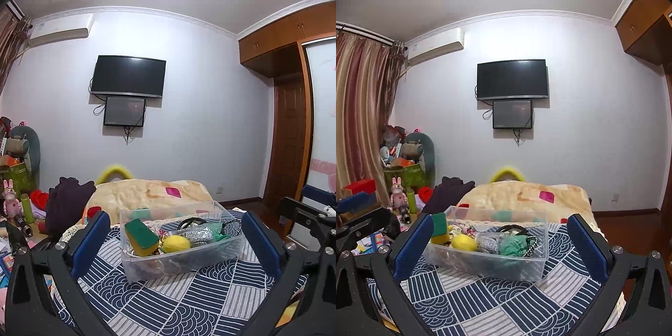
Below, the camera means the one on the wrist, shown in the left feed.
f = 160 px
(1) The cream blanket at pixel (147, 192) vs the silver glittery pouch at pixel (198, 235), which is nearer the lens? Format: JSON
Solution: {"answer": "silver glittery pouch"}
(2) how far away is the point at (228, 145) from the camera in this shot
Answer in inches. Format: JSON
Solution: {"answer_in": 75.1}
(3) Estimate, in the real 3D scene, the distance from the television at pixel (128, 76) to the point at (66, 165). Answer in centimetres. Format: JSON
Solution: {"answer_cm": 109.7}
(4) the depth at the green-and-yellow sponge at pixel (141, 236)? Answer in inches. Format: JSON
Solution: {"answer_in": 9.5}
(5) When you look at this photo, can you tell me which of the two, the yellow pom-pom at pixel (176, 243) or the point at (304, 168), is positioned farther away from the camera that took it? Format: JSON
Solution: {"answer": "point at (304, 168)"}
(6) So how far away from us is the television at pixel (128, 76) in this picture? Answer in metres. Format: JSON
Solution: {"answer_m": 1.355}
